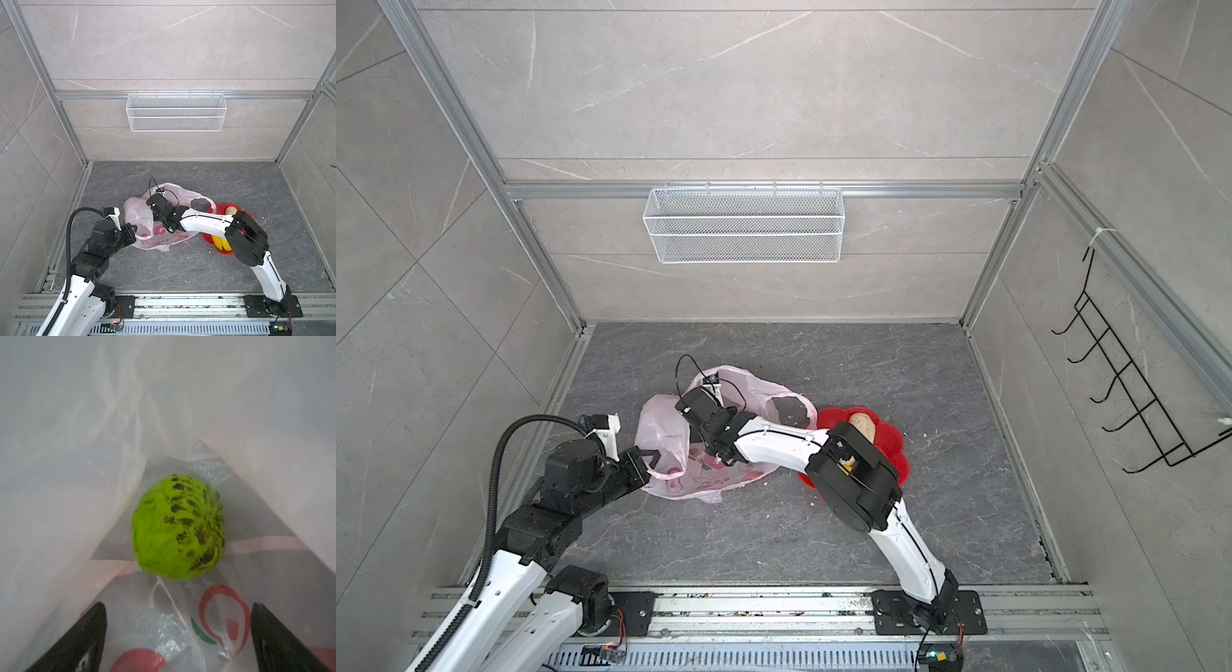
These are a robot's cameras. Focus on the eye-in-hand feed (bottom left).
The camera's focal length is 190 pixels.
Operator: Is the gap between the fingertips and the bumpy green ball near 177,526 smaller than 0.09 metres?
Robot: Yes
